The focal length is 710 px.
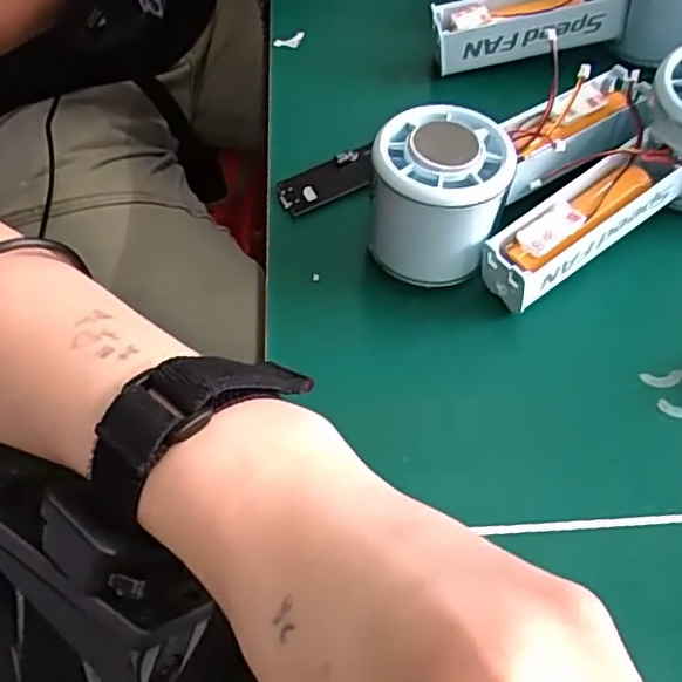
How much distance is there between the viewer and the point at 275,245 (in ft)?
1.15

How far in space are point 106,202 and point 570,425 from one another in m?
0.42

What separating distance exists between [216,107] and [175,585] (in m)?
0.65

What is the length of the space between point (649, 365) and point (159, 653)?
0.721ft

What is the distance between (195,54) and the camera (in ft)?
2.23

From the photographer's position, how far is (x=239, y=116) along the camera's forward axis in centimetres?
75.7

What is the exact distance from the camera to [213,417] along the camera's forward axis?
0.20 metres

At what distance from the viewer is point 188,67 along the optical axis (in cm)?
67.1

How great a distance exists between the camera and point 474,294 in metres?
0.33

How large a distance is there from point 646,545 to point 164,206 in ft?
1.47

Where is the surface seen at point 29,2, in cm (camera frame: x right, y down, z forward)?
(-19.4, -21.1, 44.4)

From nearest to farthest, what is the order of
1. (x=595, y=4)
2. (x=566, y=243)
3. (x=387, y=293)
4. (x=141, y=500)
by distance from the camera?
(x=141, y=500)
(x=566, y=243)
(x=387, y=293)
(x=595, y=4)

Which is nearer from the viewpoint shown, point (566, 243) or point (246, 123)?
point (566, 243)

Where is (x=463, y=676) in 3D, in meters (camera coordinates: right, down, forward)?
(0.022, 0.060, 0.127)

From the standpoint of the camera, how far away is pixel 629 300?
31.7cm

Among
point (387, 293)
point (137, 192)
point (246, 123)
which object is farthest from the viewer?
point (246, 123)

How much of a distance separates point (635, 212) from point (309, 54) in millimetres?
228

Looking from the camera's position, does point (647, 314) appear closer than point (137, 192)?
Yes

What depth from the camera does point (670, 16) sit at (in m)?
0.38

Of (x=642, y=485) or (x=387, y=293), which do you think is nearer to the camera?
(x=642, y=485)

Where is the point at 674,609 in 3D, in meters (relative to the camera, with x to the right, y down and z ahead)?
(0.115, 0.093, 0.246)

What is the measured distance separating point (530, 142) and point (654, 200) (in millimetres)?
60

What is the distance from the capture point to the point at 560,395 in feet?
0.97
